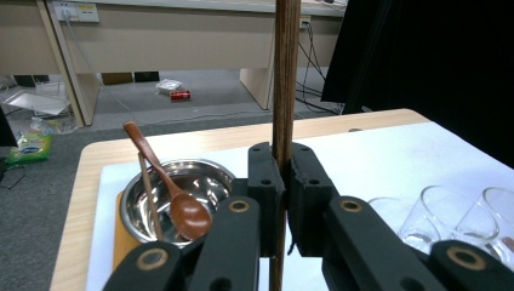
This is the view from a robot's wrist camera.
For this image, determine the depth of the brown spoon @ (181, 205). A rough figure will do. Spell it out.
thirty-one centimetres
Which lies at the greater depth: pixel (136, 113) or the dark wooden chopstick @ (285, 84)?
pixel (136, 113)
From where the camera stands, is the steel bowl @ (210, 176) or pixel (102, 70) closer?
the steel bowl @ (210, 176)
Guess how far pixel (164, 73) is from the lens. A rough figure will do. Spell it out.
two hundred thirty-seven centimetres
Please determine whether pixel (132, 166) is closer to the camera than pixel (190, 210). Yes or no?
no
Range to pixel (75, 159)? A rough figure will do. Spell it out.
one hundred thirty-four centimetres
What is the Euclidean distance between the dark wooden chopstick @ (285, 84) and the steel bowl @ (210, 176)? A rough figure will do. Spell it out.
twenty-eight centimetres
